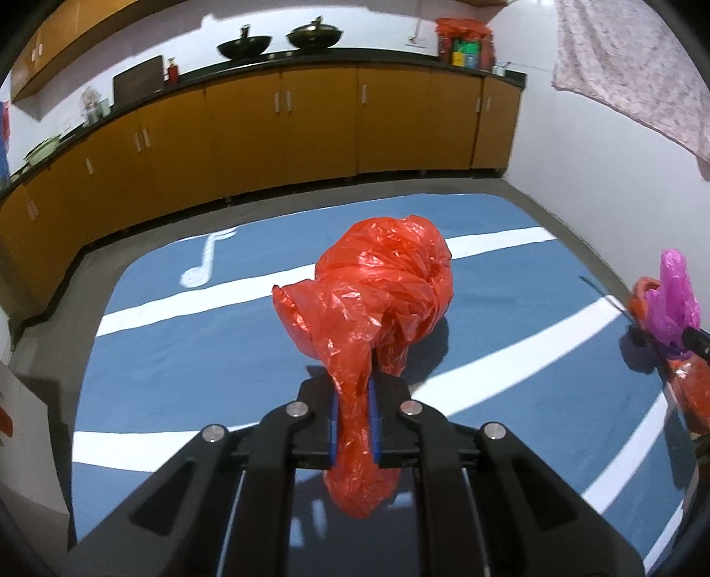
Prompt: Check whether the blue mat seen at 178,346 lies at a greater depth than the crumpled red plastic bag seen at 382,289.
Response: Yes

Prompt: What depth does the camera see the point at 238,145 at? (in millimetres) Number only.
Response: 1134

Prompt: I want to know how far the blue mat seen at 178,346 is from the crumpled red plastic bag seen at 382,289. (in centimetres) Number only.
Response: 17.2

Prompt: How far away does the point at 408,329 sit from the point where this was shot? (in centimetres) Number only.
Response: 10.5

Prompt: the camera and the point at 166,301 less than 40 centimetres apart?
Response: Yes

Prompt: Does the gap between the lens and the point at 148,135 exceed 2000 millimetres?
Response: No

